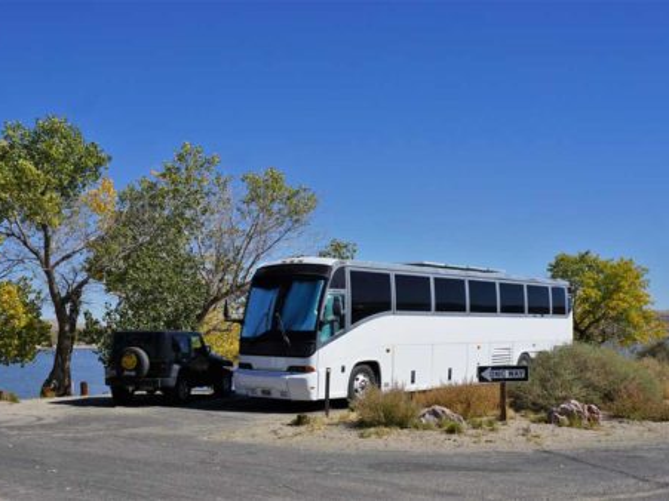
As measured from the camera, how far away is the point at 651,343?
36.6m

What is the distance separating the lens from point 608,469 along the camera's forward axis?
11.8m

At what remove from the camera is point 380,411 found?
15.9 metres

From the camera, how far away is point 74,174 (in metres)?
31.7

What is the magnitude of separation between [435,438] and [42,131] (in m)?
22.5

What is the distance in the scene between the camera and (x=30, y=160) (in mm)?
31178

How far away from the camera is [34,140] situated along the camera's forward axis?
3157 centimetres

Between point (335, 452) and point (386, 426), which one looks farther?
point (386, 426)

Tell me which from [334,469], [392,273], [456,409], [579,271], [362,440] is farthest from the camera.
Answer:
[579,271]

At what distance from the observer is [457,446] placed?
45.9 ft

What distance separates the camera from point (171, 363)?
70.8ft

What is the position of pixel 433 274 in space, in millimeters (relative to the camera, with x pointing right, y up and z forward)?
(2706, -667, 22721)

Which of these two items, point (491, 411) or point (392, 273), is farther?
point (392, 273)

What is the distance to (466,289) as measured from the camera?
23863 mm

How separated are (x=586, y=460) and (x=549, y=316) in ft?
51.2

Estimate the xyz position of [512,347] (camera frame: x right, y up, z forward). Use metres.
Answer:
(5.45, -2.98, 25.57)

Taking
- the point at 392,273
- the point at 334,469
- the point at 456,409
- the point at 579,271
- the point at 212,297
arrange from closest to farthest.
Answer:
the point at 334,469 → the point at 456,409 → the point at 392,273 → the point at 212,297 → the point at 579,271

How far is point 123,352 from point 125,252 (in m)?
12.1

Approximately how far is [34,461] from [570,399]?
37.2 feet

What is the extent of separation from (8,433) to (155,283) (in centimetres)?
1675

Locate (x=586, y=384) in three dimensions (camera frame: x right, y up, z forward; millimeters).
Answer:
(5766, -3070, 19083)

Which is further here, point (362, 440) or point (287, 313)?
point (287, 313)

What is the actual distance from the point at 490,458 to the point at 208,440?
5.07m
